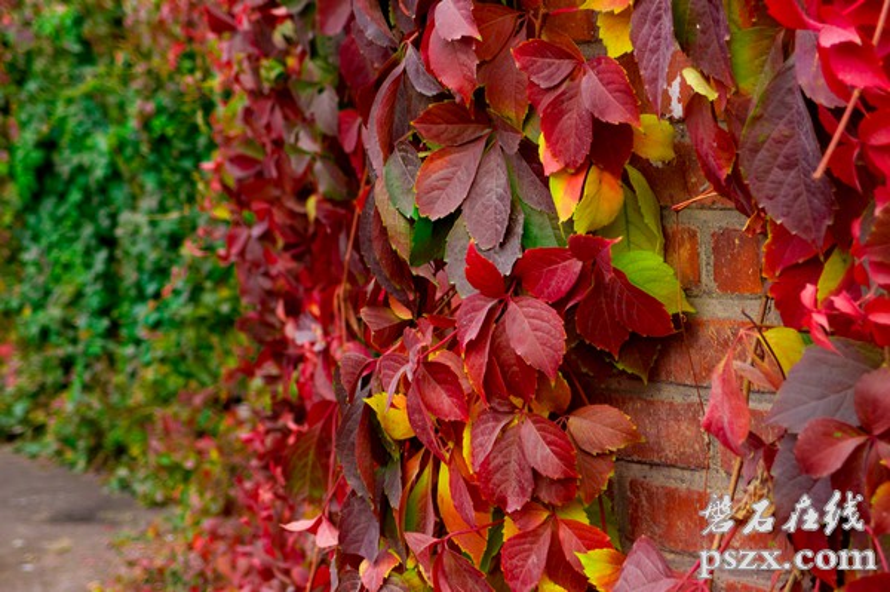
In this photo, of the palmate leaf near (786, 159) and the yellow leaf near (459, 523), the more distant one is the yellow leaf.
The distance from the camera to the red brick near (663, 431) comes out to 1.5 m.
